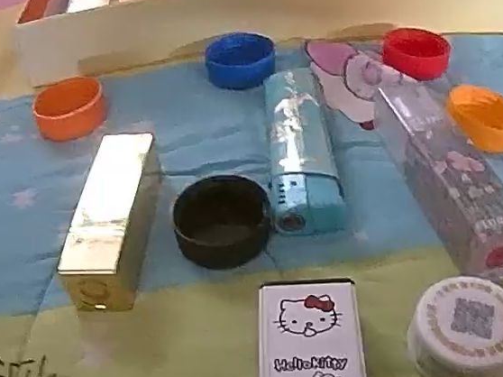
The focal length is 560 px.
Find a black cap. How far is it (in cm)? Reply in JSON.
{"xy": [223, 214], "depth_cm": 16.7}
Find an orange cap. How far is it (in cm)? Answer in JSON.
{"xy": [72, 108], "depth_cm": 20.9}
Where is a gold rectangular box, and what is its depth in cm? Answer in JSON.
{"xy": [102, 254], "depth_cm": 14.2}
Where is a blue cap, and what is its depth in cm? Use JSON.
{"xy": [237, 59], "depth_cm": 23.2}
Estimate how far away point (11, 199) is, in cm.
17.7
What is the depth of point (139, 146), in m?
0.172
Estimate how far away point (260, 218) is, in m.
0.164
